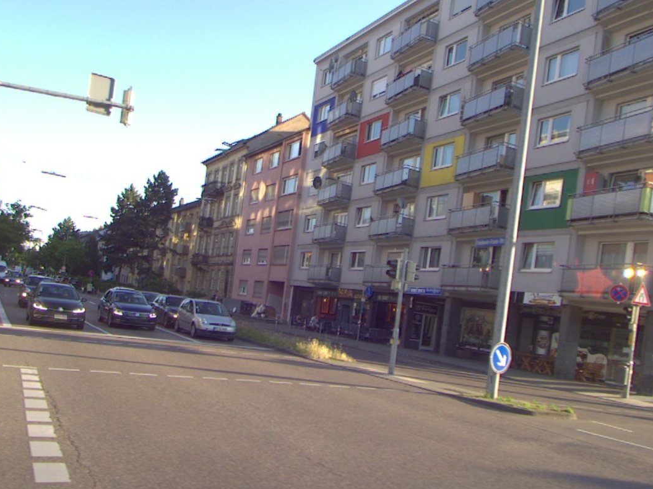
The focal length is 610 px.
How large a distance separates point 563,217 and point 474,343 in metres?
13.1

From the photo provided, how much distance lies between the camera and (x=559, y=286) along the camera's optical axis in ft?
89.4

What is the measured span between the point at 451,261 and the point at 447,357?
4.92 m

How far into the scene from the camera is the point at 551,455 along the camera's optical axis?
815cm

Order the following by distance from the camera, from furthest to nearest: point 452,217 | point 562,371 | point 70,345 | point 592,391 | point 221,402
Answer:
1. point 452,217
2. point 562,371
3. point 592,391
4. point 70,345
5. point 221,402

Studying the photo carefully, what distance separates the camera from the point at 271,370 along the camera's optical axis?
569 inches

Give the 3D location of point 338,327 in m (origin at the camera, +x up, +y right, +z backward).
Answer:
(-5.38, 0.74, -40.78)

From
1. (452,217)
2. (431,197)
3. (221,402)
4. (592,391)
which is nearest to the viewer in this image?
(221,402)

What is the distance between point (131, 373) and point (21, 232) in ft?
243

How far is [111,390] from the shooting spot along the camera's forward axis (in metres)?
8.65

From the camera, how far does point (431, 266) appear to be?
3543 centimetres

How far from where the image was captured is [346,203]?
4346 cm

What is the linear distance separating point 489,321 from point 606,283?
33.7 ft

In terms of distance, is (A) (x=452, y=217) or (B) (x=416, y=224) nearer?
(A) (x=452, y=217)

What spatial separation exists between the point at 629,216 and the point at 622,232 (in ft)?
4.77

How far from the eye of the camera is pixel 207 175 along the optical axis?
73306mm

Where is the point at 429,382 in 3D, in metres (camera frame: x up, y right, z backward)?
(-3.68, 2.82, -16.95)

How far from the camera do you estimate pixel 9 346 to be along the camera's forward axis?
12836 mm

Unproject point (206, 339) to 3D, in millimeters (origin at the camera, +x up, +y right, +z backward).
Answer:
(-3465, -4557, -22592)

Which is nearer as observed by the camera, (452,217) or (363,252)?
(452,217)

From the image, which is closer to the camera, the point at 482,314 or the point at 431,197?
the point at 431,197

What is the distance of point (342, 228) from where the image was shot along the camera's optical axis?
4322cm

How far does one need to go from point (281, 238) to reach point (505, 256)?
81.7 feet
